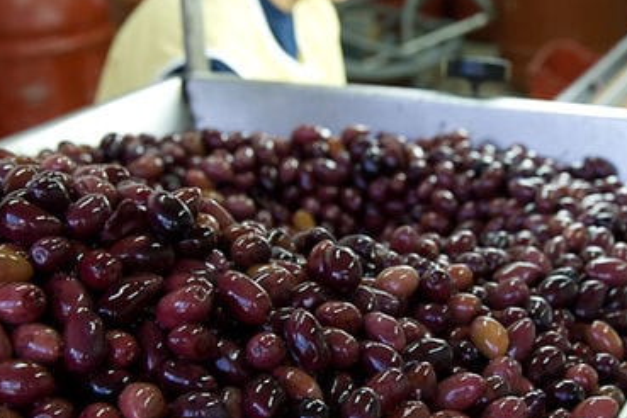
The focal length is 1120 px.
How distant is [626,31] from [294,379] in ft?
14.9

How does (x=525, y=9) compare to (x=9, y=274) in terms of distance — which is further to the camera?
(x=525, y=9)

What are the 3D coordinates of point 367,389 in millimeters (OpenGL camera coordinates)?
(46, -149, -930)

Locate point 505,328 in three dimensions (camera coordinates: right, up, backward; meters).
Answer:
(0.19, -0.12, -1.09)

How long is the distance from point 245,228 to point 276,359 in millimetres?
222

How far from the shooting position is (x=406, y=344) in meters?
1.03

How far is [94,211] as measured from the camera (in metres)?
1.03

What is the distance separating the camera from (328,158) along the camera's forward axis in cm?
158

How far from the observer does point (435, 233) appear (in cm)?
145

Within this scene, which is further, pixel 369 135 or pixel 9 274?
pixel 369 135

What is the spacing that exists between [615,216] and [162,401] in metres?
0.76

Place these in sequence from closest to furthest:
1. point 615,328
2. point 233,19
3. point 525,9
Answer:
point 615,328
point 233,19
point 525,9

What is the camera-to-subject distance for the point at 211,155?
5.25ft

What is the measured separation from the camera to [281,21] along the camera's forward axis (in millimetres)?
2360

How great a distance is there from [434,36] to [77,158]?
2.33m

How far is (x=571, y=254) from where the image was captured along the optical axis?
4.33 ft

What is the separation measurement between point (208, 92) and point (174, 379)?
3.53 ft

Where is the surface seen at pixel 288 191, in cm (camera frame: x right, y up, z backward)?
(-3, 2, -157)

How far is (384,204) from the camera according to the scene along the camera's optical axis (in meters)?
1.55

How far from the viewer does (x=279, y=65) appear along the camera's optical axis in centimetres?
226

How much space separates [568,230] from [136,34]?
47.5 inches

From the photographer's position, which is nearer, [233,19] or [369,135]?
[369,135]

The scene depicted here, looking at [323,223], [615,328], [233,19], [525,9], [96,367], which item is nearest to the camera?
[96,367]
